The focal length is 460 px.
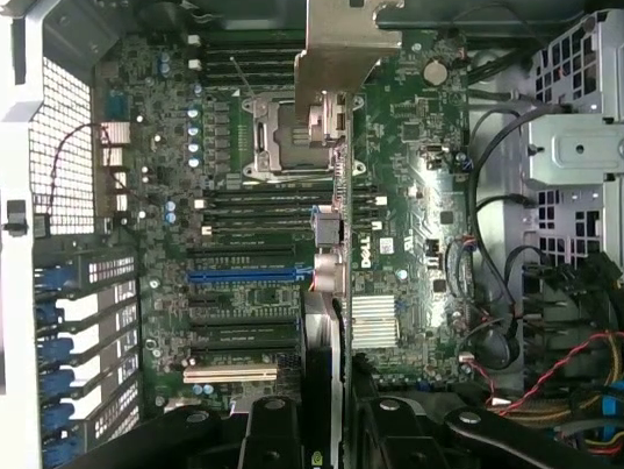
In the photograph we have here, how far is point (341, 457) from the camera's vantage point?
129mm

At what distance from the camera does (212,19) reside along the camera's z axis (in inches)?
14.38

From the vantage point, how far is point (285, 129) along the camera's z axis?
38.4 centimetres

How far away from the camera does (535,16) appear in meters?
0.381

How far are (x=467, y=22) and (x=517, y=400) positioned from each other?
0.308 meters

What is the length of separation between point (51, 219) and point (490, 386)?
1.154 ft

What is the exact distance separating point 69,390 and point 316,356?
21.5cm

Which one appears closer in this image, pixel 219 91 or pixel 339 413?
pixel 339 413

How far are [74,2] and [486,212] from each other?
0.348m

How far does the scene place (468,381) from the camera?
0.397m

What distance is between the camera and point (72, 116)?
313 millimetres

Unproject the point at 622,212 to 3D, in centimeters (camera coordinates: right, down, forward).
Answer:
(21.7, -1.5, 32.0)

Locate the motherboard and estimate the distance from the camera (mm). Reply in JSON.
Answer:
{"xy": [409, 178], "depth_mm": 393}

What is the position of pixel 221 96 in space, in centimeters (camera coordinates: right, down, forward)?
(-7.7, -11.7, 38.4)

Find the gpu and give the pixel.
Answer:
[338, 85]

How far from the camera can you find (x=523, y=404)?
0.318 metres

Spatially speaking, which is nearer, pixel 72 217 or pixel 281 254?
pixel 72 217

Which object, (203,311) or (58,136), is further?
(203,311)

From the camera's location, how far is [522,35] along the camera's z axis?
15.97 inches
